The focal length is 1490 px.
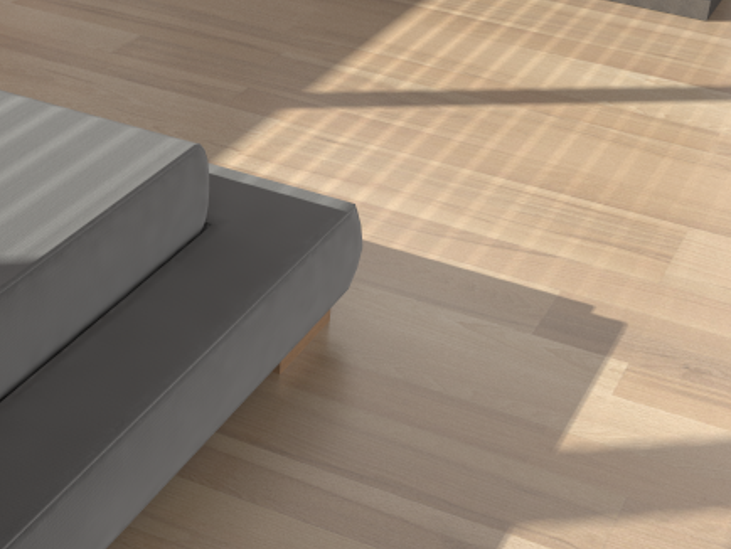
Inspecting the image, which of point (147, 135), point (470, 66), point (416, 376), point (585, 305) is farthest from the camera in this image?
point (470, 66)

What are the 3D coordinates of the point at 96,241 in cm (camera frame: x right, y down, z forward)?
(-31, -4, 172)

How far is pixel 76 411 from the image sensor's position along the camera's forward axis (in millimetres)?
1602

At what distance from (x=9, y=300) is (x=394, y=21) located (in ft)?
5.92

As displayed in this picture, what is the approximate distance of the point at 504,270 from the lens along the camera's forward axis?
232 centimetres

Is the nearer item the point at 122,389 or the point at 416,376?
the point at 122,389

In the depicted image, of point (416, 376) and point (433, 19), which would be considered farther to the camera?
point (433, 19)

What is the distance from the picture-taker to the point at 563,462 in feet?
6.27

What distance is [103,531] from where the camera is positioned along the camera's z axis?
158 centimetres

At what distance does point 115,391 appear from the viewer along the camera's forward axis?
5.38ft

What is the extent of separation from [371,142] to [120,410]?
117cm

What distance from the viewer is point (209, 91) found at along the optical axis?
2.82 meters

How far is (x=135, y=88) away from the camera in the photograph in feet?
9.22

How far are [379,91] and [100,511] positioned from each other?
58.8 inches

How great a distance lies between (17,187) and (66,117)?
0.21 m

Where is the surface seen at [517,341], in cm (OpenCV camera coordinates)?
(22, 9, 215)

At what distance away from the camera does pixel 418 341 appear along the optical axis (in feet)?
6.98

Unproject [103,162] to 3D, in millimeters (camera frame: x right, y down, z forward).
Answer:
(-326, -139, 1847)

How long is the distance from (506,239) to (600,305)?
225 mm

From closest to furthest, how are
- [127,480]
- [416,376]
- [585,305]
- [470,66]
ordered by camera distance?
1. [127,480]
2. [416,376]
3. [585,305]
4. [470,66]

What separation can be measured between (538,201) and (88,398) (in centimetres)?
112

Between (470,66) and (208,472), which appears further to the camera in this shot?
(470,66)

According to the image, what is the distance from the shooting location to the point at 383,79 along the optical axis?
9.65 ft
